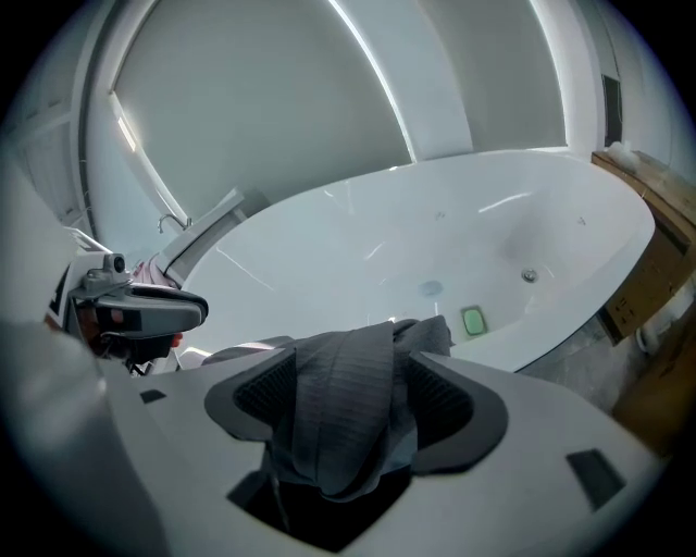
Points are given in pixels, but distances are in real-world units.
Give me the direct distance from the spot at pixel <319, 417> to the spot at pixel <312, 132>.
Just about 897mm.
I need to know which of the spot at pixel <319, 417> and the spot at pixel <471, 243> is farther from the camera.
It's the spot at pixel <471, 243>.
Determine whether the spot at pixel <312, 132> is positioned farther from the camera than the spot at pixel <263, 274>.
yes
What's the difference between how far the spot at pixel <457, 236> is and how far the spot at pixel <238, 255> is from the camera?
Roughly 127mm.
Let me know the depth of the spot at pixel <223, 247>.
The depth is 440mm.
Measure how far the spot at pixel <238, 255> and the spot at pixel <263, 274> are from each other.
Best guess: 104mm.
